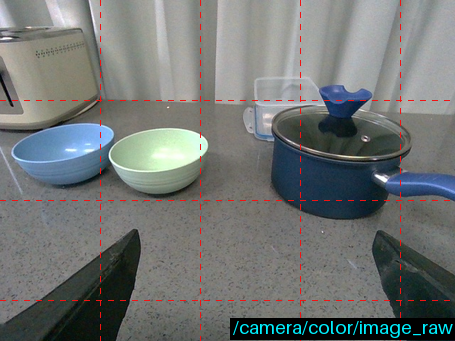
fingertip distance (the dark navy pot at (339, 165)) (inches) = 9
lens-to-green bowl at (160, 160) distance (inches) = 17
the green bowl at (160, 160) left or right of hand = left
